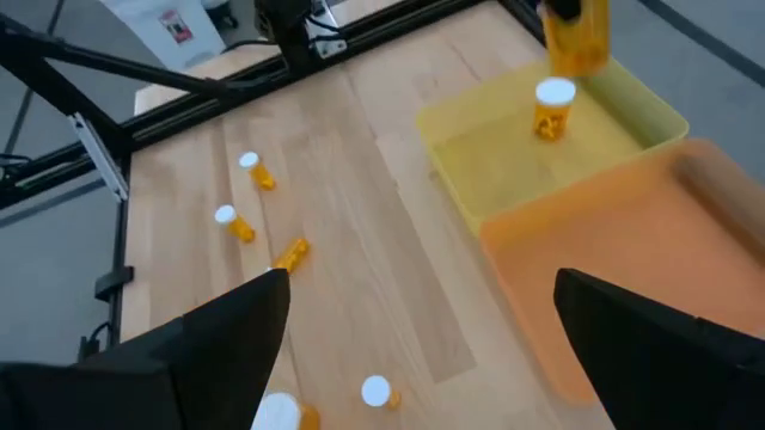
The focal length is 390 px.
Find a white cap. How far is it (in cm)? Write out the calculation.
Location: (556, 88)
Edge pixels: (536, 91), (575, 91)
Size in pixels = 575 - 536 = 39 px
Real size ≈ 4.4 cm
Depth = focal length × real size / size in pixels = 390 × 4.4 / 39 = 44.0 cm
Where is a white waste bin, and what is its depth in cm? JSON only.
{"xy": [171, 24], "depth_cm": 202.4}
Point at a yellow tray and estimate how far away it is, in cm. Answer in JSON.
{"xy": [500, 167], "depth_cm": 50.6}
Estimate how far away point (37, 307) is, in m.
1.681
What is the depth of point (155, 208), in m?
0.620
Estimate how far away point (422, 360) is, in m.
0.407
